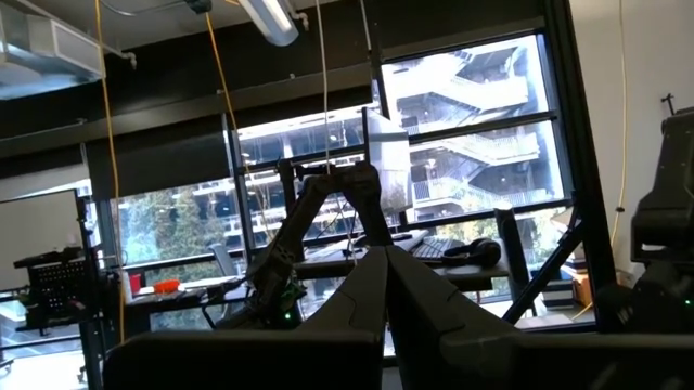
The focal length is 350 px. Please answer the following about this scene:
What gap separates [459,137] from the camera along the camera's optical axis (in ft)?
10.55

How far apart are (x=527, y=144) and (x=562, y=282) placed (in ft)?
4.25

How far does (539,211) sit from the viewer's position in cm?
319.1

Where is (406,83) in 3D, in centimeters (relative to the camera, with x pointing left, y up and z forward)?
(-51.5, 105.5, 322.5)

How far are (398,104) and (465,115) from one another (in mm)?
620

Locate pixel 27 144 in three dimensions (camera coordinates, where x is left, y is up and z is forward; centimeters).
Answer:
(318.0, 53.1, 342.4)

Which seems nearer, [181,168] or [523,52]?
[523,52]

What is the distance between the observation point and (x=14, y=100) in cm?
343.6

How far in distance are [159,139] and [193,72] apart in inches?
28.99

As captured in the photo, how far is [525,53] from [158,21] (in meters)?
3.26

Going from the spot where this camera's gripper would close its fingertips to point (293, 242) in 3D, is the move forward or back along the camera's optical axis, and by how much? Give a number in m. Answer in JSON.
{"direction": "forward", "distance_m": 0.480}

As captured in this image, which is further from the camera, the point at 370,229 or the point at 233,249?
the point at 233,249

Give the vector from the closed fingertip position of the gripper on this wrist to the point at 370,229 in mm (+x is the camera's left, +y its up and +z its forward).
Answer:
(-29, -41, 580)

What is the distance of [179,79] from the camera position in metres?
3.33

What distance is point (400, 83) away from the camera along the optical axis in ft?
10.60

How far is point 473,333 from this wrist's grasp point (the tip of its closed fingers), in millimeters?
54

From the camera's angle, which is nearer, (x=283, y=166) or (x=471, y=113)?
(x=283, y=166)

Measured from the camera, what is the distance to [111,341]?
7.213 feet

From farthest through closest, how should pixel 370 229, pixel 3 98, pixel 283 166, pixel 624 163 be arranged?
1. pixel 3 98
2. pixel 624 163
3. pixel 283 166
4. pixel 370 229

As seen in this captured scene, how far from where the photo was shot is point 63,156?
3442 millimetres

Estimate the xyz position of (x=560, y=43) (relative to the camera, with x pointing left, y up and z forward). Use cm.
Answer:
(-38.8, 28.6, 64.3)

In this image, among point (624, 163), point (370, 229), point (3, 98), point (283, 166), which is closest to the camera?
point (370, 229)

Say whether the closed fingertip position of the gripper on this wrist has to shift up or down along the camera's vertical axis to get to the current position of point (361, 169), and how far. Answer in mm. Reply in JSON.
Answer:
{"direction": "up", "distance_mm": 73}

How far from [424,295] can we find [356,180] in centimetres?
57.9

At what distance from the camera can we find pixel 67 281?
6.610ft

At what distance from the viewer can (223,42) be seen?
3280mm

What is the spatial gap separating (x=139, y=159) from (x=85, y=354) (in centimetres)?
181.4
